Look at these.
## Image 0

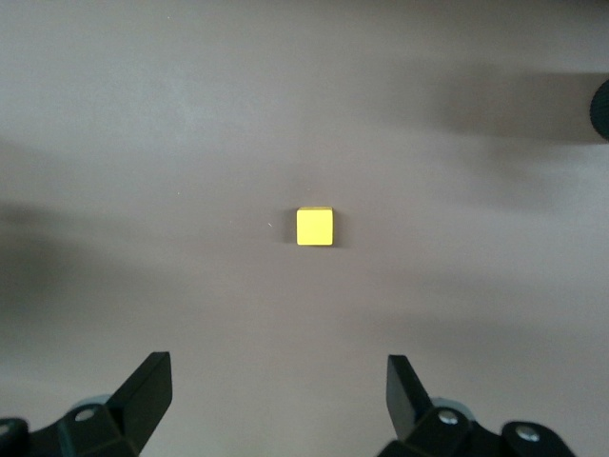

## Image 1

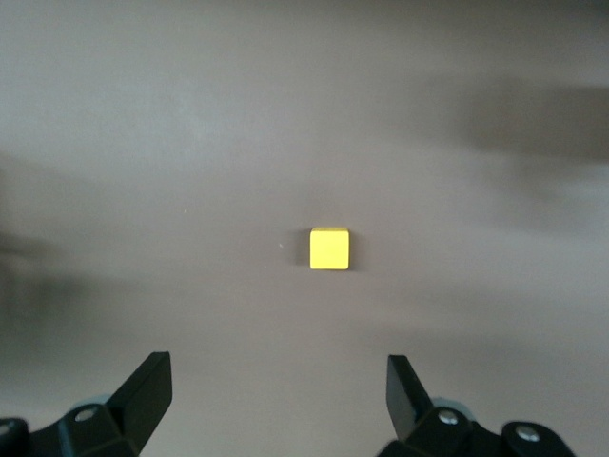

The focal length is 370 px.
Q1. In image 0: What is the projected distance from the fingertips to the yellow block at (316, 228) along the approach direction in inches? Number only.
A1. 14.1

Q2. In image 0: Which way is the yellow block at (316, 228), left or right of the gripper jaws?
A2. right

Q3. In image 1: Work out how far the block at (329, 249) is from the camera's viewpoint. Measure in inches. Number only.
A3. 18.9

